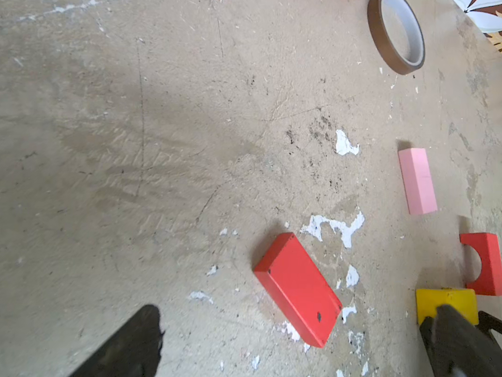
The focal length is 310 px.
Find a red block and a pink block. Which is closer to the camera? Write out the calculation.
Red block: at (288, 273), depth ≈ 18.4 cm
Pink block: at (412, 158), depth ≈ 30.8 cm
Compare the depths: 18.4 < 30.8
Answer: red block
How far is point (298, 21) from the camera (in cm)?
26.5
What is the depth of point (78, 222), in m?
0.137
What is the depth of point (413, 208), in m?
0.306
